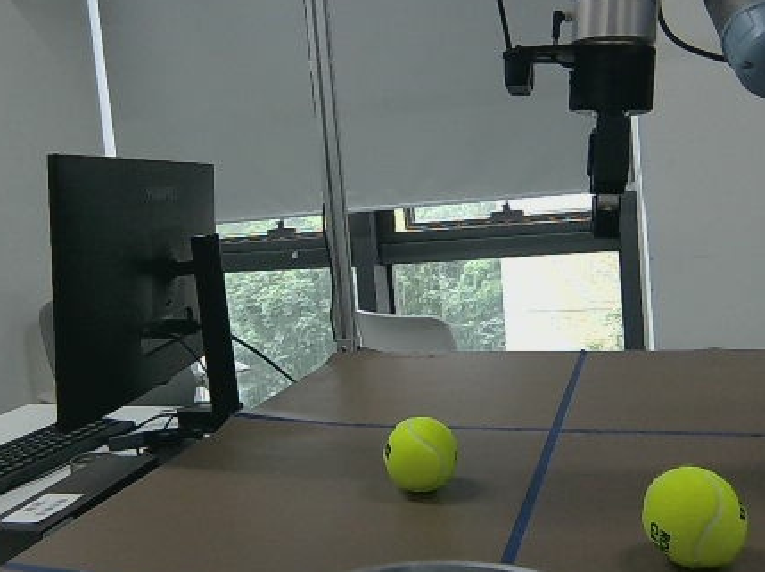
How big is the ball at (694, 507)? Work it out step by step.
Real size ≈ 6.6 cm
Endpoints: (694, 467), (694, 567)
Size in the image = 567 - 467 = 100 px
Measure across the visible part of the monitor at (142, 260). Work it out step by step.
Real size ≈ 31.0 cm
Endpoints: (139, 162), (146, 391)
Size in the image = √((146 - 139)² + (391 - 162)²) = 229 px
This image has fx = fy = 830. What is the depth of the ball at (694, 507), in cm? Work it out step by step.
Depth = focal length · real size / size in the image = 830 · 6.6 / 100 = 54.8 cm
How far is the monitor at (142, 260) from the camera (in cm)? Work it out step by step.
Depth = focal length · real size / size in the image = 830 · 31.0 / 229 = 112.4 cm
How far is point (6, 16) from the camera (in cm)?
239.2
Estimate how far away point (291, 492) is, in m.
0.782
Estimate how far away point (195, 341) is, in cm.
126.0
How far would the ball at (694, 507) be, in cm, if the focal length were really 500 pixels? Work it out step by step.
Depth = focal length · real size / size in the image = 500 · 6.6 / 100 = 33.0 cm
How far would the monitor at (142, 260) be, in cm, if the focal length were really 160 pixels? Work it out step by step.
Depth = focal length · real size / size in the image = 160 · 31.0 / 229 = 21.7 cm
